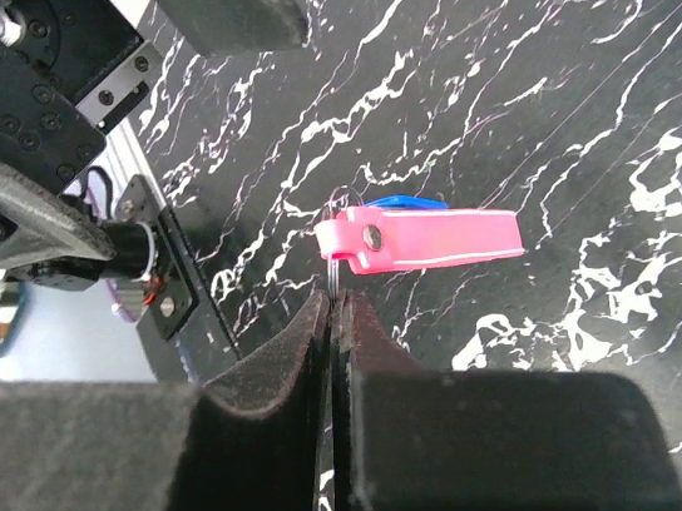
Pixel x=112, y=137 and pixel x=85, y=28: which of them is farther from the lens?
Answer:
pixel x=112, y=137
Pixel x=376, y=346 or pixel x=510, y=61: which one is nearer the camera?
Answer:
pixel x=376, y=346
Who's closer to the camera, pixel x=322, y=333 or pixel x=463, y=253?
Answer:
pixel x=322, y=333
Depth reading at pixel x=499, y=89? Roughly is fine. Don't use digits.
Answer:
two hundred ninety-eight millimetres
What distance separates pixel x=322, y=333 from pixel x=510, y=61? Roughly is fine. Don't use digits.
Answer:
two hundred fifty-five millimetres
